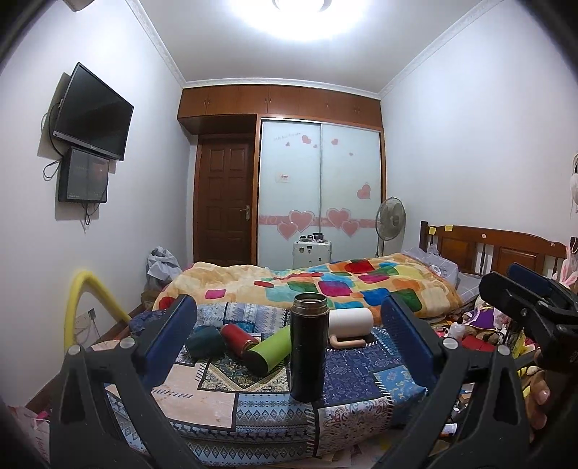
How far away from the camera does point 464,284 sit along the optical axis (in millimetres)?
1054

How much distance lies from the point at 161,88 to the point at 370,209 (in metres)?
2.735

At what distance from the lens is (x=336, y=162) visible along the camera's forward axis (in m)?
2.470

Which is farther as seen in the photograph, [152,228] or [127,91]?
[152,228]

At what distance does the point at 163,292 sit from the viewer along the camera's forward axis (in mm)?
887

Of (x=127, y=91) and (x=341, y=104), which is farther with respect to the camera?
(x=341, y=104)

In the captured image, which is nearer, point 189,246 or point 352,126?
point 352,126

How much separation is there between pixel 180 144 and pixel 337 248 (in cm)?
237.6

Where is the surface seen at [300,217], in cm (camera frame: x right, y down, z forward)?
(12.8, -16.4, 249.1)

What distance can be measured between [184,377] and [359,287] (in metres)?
0.960

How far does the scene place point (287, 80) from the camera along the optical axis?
7.423 ft

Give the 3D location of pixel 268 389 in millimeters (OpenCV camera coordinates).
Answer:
(-41, 310, 355)

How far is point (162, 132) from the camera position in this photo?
1925 millimetres

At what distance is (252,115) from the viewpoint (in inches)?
92.09

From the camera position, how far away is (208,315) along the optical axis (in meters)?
0.760

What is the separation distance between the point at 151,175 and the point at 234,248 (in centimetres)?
155.2

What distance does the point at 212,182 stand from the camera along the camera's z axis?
9.643ft
